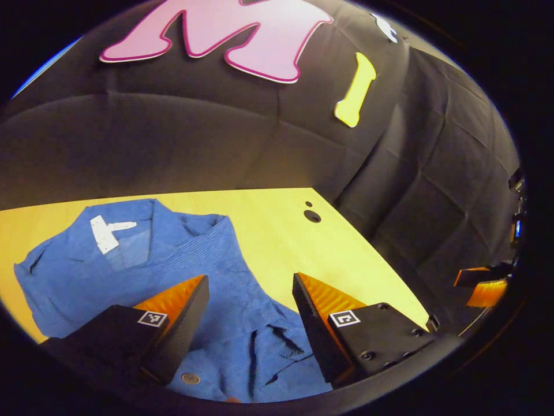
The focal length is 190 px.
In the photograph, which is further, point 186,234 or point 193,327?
point 186,234

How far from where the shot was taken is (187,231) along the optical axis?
0.921 feet

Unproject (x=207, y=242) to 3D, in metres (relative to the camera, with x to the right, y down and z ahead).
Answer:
(-0.106, 0.061, 0.263)

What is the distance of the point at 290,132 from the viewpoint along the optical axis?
383 mm

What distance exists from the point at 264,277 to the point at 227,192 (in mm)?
245

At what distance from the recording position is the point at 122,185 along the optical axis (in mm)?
264

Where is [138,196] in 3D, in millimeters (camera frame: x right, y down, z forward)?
(-280, -31, 300)

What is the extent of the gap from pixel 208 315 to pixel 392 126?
2.559 feet

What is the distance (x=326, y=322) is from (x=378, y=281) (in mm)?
356

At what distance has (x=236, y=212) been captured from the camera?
37.2 cm

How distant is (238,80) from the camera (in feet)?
0.763

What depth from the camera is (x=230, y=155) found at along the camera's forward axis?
1.181 ft

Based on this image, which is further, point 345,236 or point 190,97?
point 345,236

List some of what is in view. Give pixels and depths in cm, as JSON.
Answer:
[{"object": "yellow table", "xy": [274, 231], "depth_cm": 36.4}, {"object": "blue garment", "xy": [123, 271], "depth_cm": 17.3}]

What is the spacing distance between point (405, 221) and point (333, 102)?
0.591 m

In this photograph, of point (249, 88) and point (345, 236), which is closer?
point (249, 88)

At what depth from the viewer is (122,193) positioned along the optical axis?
0.902 ft

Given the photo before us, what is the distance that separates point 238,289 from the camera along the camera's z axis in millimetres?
219
